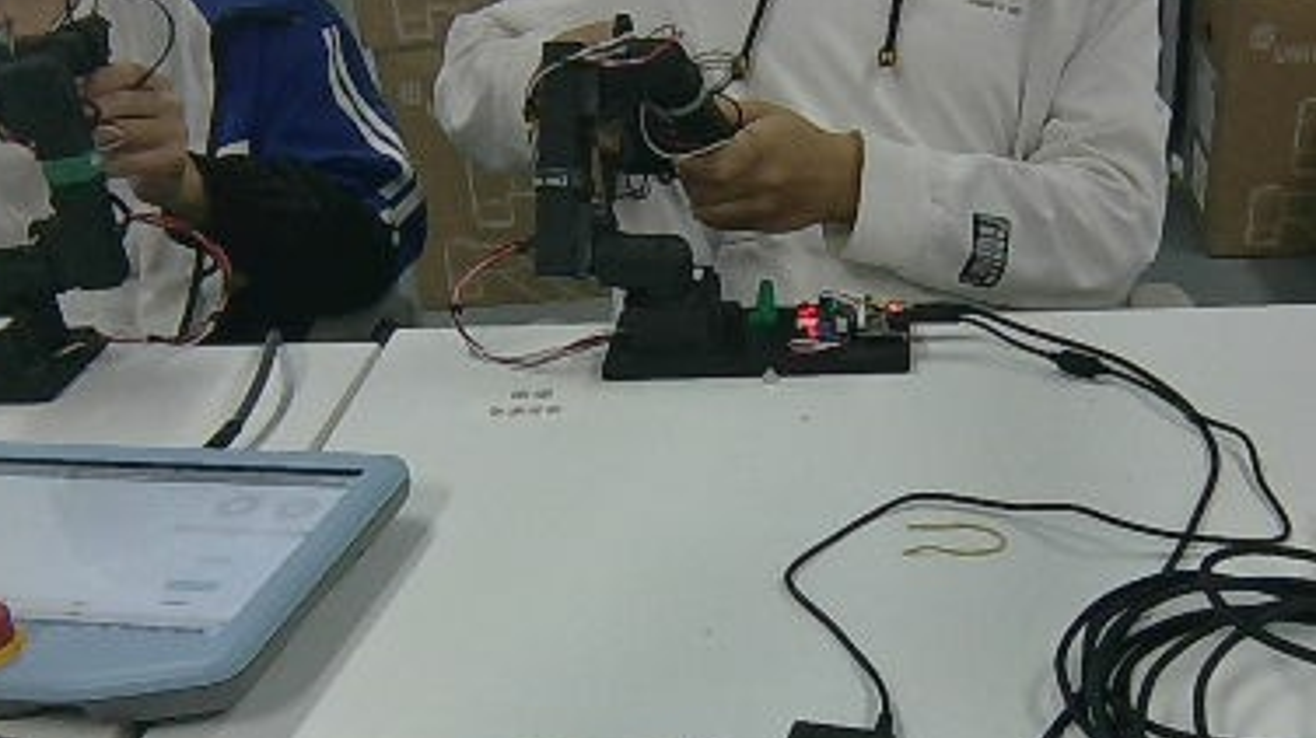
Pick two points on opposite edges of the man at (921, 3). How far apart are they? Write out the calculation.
Actual span ≈ 55.9 cm
Endpoints: (502, 3), (1156, 3)
Span in pixels = 1156 - 502 = 654 px
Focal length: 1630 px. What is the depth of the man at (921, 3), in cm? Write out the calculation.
Depth = focal length × actual span / span in pixels = 1630 × 55.9 / 654 = 139.3 cm
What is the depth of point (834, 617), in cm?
80.8
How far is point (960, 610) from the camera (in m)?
0.809
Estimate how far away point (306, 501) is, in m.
0.866
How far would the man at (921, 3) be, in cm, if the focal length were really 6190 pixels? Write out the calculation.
Depth = focal length × actual span / span in pixels = 6190 × 55.9 / 654 = 529.1 cm
